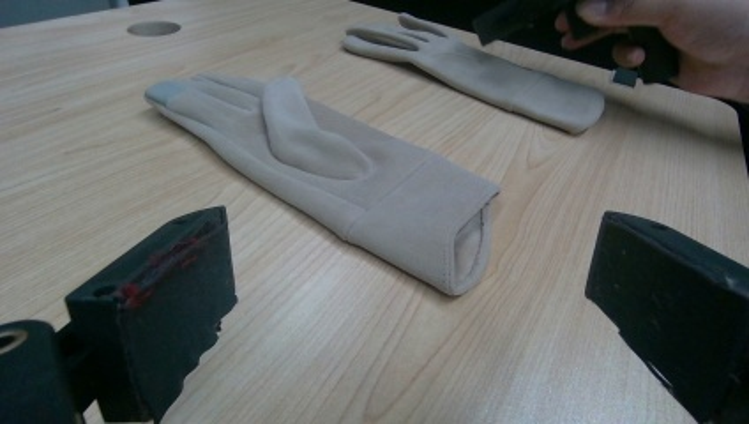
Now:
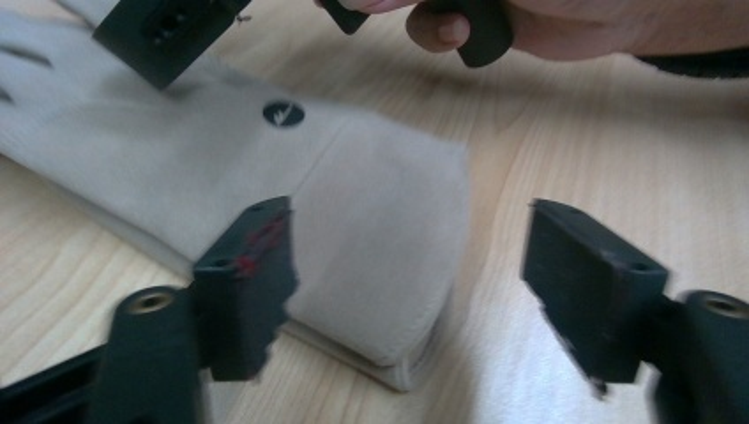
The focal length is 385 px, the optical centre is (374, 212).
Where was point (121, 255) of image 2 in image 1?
[261, 198]
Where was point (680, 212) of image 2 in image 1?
hidden
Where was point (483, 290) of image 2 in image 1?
[509, 258]
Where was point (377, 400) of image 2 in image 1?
[429, 304]
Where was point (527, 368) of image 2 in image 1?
[537, 306]
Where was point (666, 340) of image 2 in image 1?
on the gripper
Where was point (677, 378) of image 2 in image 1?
on the gripper
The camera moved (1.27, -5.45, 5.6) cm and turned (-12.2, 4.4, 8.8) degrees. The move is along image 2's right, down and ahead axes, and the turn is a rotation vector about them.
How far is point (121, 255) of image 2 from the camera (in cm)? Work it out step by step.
Match in image 1: (261, 198)
Lens distortion: small
Without the rotation = (261, 198) rotated by (12.2, -4.4, -8.8) degrees = (217, 134)
Shift in y = 134 - 255 = -121 px
Pixels from centre = 134 - 212 = -78 px
Depth = (focal length * move down - pixels from centre * move ahead) / shift = (385 * (-5.45) - (-78) * 5.6) / (-121) = (-2098.25 - (-436.8)) / (-121) = -1661.45 / (-121) = 13.7 cm
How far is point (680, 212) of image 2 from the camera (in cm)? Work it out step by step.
Match in image 1: hidden, so can't triangulate
Depth ~ 15.8 cm
